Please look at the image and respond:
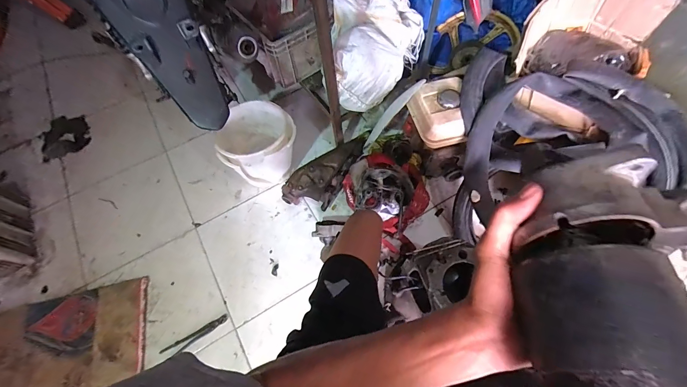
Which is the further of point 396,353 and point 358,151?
point 358,151

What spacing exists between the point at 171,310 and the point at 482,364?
1.027 m

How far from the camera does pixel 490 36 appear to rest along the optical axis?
3.733 feet

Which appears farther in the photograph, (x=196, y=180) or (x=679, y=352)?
(x=196, y=180)

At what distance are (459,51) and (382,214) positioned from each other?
0.745 m

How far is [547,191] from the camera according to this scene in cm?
21.5

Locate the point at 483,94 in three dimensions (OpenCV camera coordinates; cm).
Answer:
(41.7, -29.4, 88.5)

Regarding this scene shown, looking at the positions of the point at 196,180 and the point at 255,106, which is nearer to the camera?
the point at 255,106

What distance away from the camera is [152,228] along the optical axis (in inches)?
42.85

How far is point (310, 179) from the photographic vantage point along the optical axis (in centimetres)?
105.7

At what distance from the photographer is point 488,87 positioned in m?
0.888

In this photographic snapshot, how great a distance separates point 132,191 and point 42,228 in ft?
1.146

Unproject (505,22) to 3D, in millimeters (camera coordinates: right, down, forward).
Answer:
(590, -624, 1086)

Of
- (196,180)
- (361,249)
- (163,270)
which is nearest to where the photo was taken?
(361,249)

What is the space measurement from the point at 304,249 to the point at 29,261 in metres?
0.958

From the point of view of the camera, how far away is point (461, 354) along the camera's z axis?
0.237 m

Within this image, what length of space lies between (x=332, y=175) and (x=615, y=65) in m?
0.865

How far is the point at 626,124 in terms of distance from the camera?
70.5cm

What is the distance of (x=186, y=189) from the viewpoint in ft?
3.808

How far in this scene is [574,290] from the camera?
177 millimetres

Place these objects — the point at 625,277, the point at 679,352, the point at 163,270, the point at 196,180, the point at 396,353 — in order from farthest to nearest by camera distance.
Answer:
the point at 196,180 > the point at 163,270 > the point at 396,353 > the point at 625,277 > the point at 679,352

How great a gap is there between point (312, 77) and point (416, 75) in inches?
15.53

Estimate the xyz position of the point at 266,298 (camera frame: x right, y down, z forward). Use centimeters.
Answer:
(-25.3, 34.2, 97.4)
